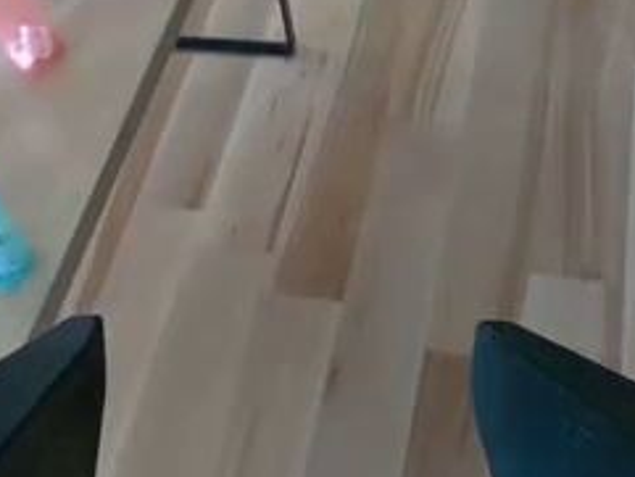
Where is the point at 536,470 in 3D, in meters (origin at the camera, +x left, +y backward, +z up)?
(-0.023, -0.093, -0.024)

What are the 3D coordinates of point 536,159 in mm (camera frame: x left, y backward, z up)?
(-117, -474, 43)

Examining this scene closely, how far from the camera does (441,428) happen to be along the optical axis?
404 millimetres

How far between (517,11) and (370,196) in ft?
0.520

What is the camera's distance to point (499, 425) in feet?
0.335

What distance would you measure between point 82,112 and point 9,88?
41 millimetres

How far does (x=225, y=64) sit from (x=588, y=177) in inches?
9.16

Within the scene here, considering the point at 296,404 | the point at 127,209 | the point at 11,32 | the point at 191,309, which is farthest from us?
the point at 127,209

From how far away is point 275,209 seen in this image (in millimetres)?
481

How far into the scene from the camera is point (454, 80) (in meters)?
0.512

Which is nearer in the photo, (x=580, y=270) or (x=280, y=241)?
(x=580, y=270)

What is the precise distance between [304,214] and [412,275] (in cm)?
7.1

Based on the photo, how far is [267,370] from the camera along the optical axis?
1.412ft

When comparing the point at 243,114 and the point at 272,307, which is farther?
the point at 243,114

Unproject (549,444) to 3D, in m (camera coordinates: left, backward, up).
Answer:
(-0.023, -0.090, -0.021)

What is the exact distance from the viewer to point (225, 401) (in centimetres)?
42.5

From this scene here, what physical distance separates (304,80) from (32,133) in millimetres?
228

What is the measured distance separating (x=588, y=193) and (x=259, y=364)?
192mm

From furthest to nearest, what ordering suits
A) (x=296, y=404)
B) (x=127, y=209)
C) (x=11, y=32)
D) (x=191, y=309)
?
1. (x=127, y=209)
2. (x=191, y=309)
3. (x=296, y=404)
4. (x=11, y=32)

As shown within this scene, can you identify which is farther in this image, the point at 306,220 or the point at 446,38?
the point at 446,38

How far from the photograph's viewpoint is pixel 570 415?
0.086 m

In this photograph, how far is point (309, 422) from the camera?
41.4cm

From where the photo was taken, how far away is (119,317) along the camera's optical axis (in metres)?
0.458
